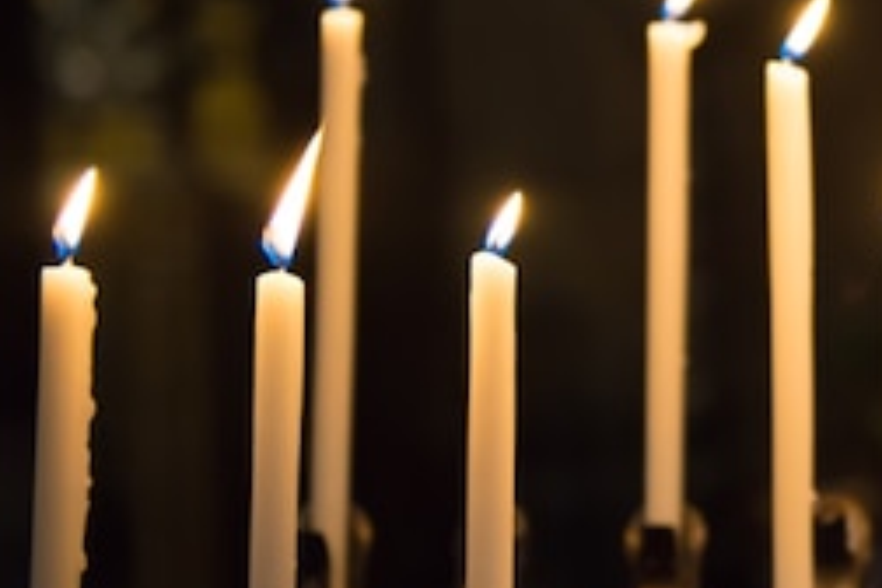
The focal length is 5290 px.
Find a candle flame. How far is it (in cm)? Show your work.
Location: (292, 208)
Edge pixels: (271, 264), (320, 131)
Apparent size = sqrt((320 - 271)^2 + (264 - 131)^2) = 142 px
Real size: about 4.3 cm
Distance = focal length * real size / apparent size = 5290 * 4.3 / 142 = 160.2 cm
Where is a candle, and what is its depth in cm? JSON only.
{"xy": [271, 575], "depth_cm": 160.1}
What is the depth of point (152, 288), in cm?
209.1
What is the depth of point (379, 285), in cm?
211.0
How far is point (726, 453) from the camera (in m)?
2.11
